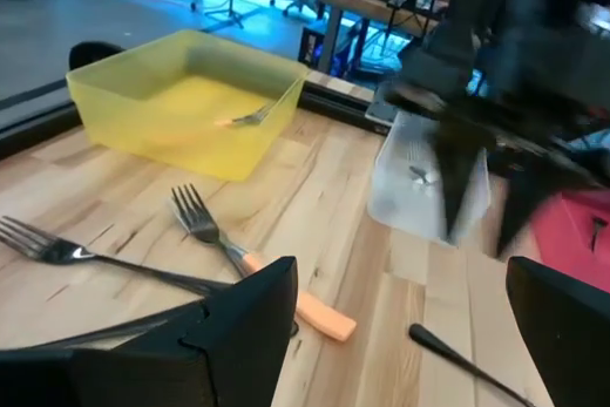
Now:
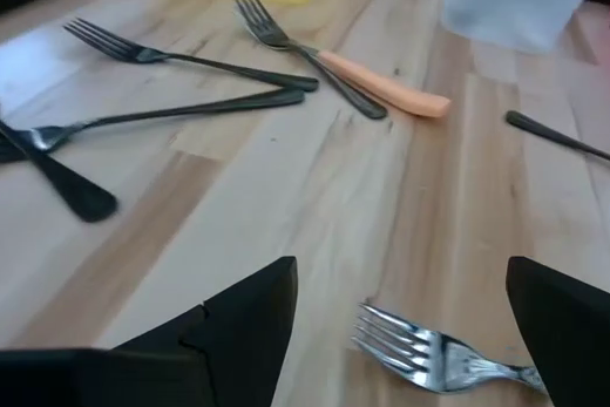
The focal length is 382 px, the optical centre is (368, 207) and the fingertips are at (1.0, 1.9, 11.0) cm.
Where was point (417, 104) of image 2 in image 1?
[325, 327]
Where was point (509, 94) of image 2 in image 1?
[417, 297]
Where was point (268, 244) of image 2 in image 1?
out of view
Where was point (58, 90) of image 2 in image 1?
out of view
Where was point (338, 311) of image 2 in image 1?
out of view
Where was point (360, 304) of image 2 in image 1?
out of view
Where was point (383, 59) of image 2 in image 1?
[305, 257]
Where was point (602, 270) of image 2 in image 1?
out of view
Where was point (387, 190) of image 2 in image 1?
out of view
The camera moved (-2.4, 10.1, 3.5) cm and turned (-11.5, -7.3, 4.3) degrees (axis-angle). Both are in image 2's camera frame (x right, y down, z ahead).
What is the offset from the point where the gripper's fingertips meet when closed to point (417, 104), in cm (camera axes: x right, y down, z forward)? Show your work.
Match in image 1: (325, 327)
Lens distortion: small
With the camera's turn undone = (325, 327) rotated by (11.5, 7.3, -4.3) degrees = (381, 247)
Parallax in y = 247 - 104 = 143 px
Pixels from centre = 247 - 207 = 40 px
Depth = (focal length * move down - pixels from centre * move ahead) / parallax = (382 * 10.1 - 40 * 3.5) / 143 = (3858.2 - 140) / 143 = 3718.2 / 143 = 26.0 cm
Right of the camera = (x - centre x) * depth / focal length = (417 - 368) * 26.0 / 382 = 3.3 cm
Down from the camera = (y - centre y) * depth / focal length = (104 - 207) * 26.0 / 382 = -7.0 cm
From the fingertips = (right, down, depth) - fingertips = (3.3, -7.0, 26.0) - (1.0, 1.9, 11.0) = (2.3, -8.9, 15.0) cm
Between the fingers? no
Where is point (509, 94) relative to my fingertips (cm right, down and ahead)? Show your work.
Match in image 1: (417, 297)
Lens distortion: small
With the camera's turn undone = (417, 297) rotated by (11.5, 7.3, -4.3) degrees = (470, 214)
Parallax in y = 214 - 94 = 120 px
Pixels from centre = 214 - 207 = 7 px
Depth = (focal length * move down - pixels from centre * move ahead) / parallax = (382 * 10.1 - 7 * 3.5) / 120 = (3858.2 - 24.5) / 120 = 3833.7 / 120 = 31.9 cm
Right of the camera ~ 11.9 cm
Down from the camera ~ -9.6 cm
From the fingertips = (right, down, depth) - fingertips = (11.9, -9.6, 31.9) - (1.0, 1.9, 11.0) = (10.9, -11.5, 20.9) cm
Between the fingers? no
